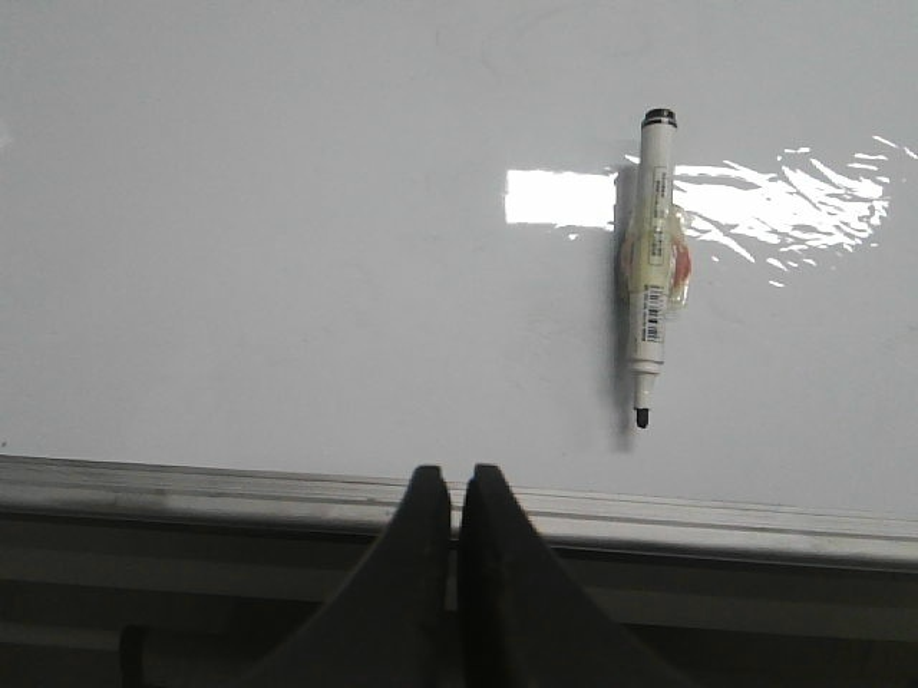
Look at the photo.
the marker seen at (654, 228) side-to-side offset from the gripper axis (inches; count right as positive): 3
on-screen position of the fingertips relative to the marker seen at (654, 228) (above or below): below
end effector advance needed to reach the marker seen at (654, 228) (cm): 19
